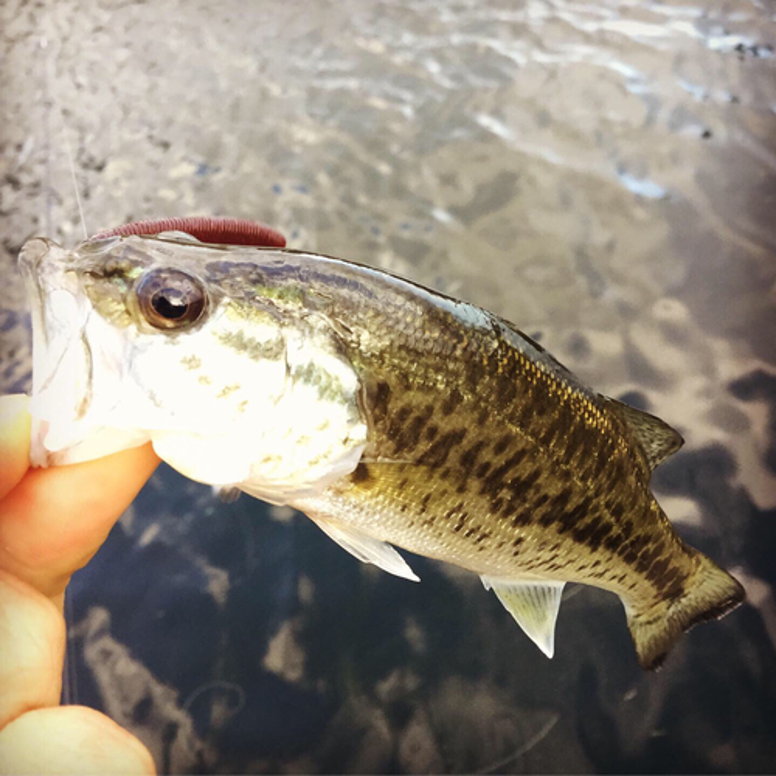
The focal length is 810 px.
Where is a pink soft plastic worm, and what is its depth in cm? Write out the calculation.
Position in the image: (205, 230)
Endpoints: (95, 235), (284, 238)
Size in the image = √((284 - 95)² + (238 - 235)²) = 189 px
Physical size ≈ 3.4 cm
Depth = focal length · physical size / size in the image = 810 · 3.4 / 189 = 14.6 cm
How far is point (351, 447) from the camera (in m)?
0.130
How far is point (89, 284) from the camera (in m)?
0.118
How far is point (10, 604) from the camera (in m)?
0.126
